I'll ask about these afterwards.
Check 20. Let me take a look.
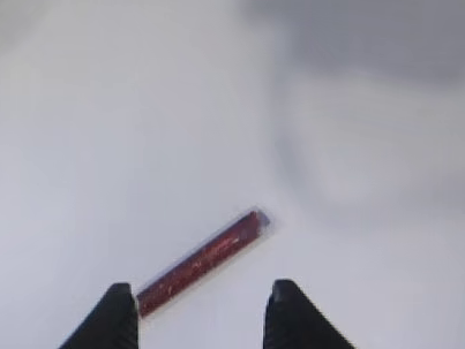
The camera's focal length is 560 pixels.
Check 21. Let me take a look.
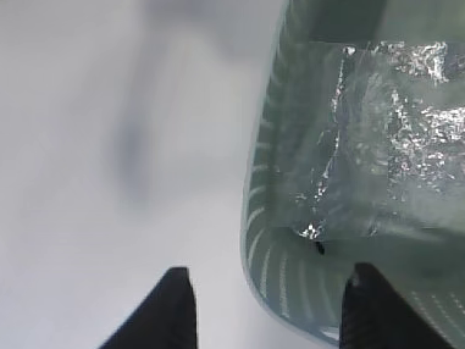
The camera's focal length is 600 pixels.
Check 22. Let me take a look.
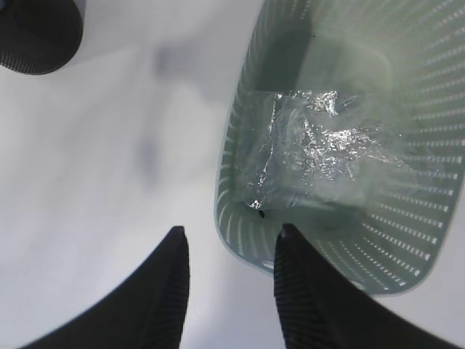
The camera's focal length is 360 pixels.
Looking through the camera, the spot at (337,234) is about 12.3 in away.
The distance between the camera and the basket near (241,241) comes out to 9.4 in.
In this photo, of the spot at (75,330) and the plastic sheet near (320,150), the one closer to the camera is the spot at (75,330).
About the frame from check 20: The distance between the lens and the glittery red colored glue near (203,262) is 12.1 in.
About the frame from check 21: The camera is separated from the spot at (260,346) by 12.3 in.
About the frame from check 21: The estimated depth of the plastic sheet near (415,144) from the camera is 10.6 in.
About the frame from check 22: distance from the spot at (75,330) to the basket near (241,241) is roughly 7.1 in
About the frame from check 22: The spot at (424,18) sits 10.3 in from the camera.
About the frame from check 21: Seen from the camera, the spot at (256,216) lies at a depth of 9.3 in.
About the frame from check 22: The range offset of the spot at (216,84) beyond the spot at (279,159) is 1.7 in.
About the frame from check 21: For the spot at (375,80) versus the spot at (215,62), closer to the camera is the spot at (375,80).
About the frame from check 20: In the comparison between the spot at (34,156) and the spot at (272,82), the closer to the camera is the spot at (272,82).
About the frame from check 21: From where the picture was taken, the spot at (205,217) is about 12.2 in away.
